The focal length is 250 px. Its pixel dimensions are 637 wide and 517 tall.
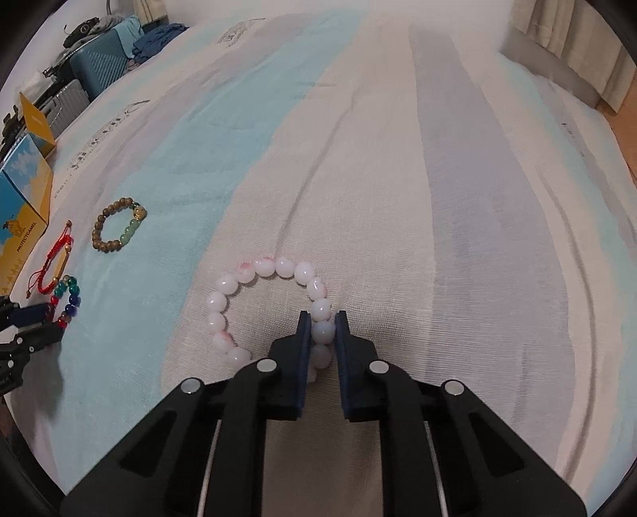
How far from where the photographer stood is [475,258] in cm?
14.6

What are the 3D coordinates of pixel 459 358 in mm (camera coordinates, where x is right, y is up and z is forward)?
(76, -56, 115)

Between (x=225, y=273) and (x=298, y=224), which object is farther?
(x=298, y=224)

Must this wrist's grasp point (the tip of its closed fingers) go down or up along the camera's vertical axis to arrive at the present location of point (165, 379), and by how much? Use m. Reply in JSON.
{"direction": "down", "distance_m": 0.033}

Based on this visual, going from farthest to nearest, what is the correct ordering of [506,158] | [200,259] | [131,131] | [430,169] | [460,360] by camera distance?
[131,131] → [506,158] → [430,169] → [200,259] → [460,360]

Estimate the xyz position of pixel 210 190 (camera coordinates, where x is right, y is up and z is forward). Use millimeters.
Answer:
(-90, 54, 172)

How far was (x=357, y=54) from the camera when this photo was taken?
14.08 inches

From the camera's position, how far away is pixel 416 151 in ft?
0.667

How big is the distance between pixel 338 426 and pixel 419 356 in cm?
5.6

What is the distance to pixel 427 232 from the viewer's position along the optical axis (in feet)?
0.510

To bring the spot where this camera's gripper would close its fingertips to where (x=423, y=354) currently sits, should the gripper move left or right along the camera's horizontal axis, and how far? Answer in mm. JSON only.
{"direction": "right", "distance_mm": 51}

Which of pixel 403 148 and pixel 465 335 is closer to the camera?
pixel 465 335

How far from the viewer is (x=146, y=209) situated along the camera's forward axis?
0.163 m

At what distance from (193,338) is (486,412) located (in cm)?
13.9

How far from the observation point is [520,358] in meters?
0.112

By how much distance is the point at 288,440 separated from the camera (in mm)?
96

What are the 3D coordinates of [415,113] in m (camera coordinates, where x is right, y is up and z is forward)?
(0.110, 0.179, 0.248)

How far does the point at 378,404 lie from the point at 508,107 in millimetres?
545

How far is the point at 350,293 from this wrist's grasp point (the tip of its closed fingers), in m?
0.022

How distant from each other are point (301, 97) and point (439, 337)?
0.967ft

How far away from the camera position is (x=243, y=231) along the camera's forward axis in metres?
0.152

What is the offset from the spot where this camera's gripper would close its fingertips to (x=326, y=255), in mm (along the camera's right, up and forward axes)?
(0, 39, 15)

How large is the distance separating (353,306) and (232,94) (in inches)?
12.71

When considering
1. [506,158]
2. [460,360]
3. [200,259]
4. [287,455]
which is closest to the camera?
[287,455]

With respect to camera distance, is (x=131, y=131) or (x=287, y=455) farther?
(x=131, y=131)

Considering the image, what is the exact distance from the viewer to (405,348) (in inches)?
4.66
